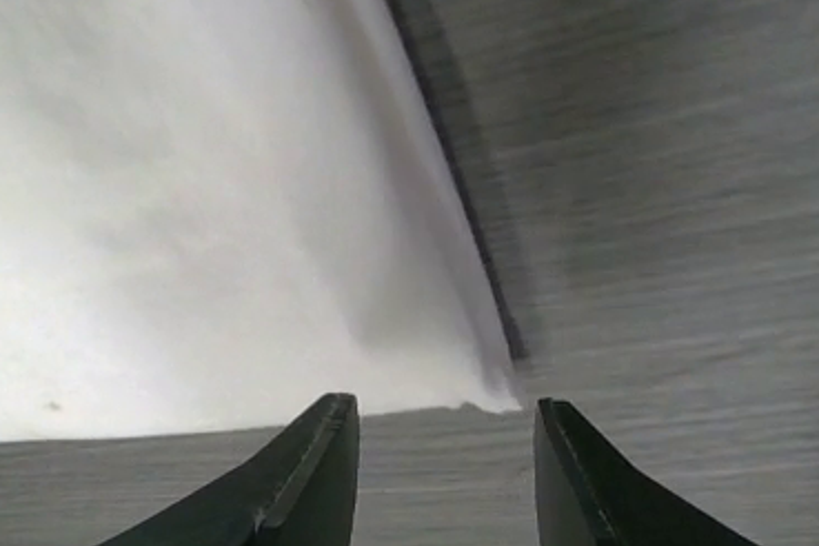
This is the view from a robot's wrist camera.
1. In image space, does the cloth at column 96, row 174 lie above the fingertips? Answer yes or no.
yes
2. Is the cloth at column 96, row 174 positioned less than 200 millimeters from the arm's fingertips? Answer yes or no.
yes
